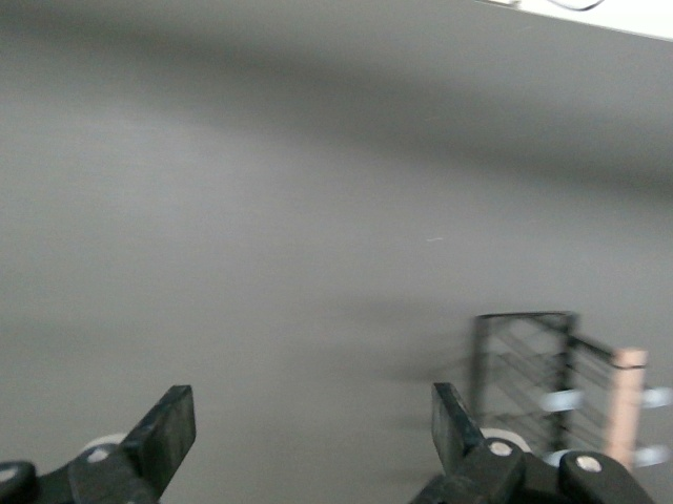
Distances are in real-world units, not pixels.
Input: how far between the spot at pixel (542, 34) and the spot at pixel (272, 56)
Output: 336 mm
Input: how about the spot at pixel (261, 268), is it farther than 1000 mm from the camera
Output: no
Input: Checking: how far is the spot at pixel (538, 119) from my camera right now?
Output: 518 mm
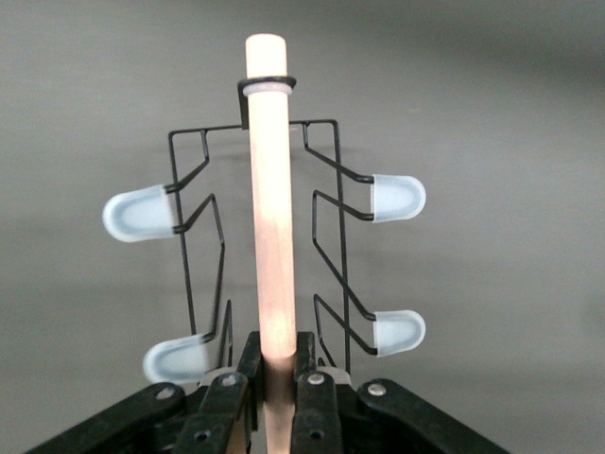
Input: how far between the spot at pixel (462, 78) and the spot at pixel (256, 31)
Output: 214 mm
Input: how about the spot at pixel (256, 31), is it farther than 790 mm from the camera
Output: no
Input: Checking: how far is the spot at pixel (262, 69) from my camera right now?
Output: 121 mm
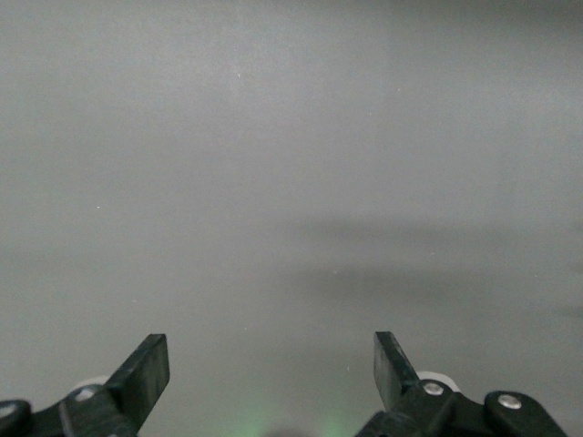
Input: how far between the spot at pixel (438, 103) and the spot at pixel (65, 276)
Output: 650 mm
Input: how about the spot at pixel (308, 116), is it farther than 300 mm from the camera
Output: yes
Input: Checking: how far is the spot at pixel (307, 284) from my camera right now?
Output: 577 mm
